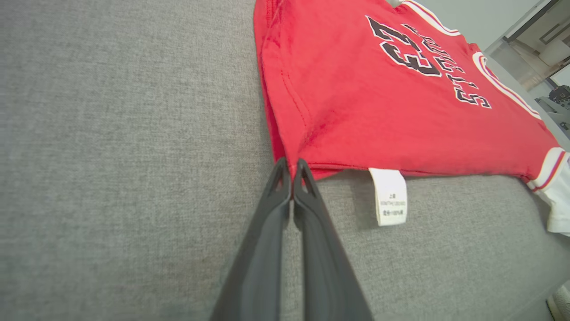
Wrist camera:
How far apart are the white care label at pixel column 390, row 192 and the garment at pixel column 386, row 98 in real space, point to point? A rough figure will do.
10 cm
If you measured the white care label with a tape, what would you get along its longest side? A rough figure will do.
3 cm
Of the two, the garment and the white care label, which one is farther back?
The garment
